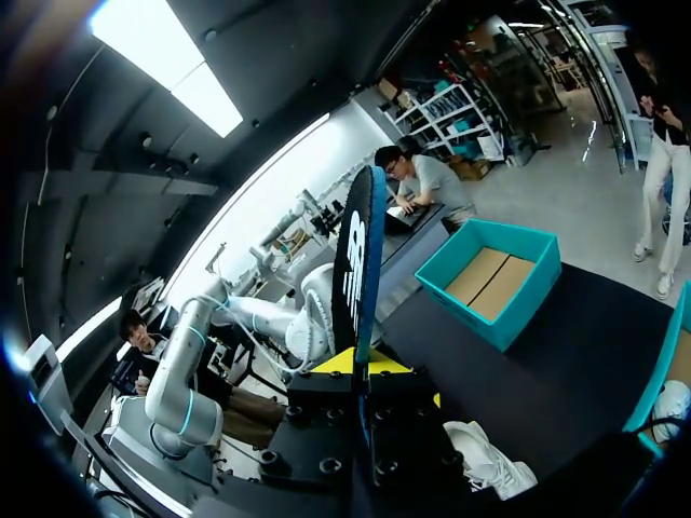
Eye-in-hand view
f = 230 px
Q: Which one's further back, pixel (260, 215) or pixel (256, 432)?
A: pixel (260, 215)
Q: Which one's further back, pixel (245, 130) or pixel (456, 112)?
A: pixel (245, 130)
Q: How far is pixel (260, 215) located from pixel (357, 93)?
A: 11.2 feet
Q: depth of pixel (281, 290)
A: 14.1 feet
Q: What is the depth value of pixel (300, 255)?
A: 14.5 feet
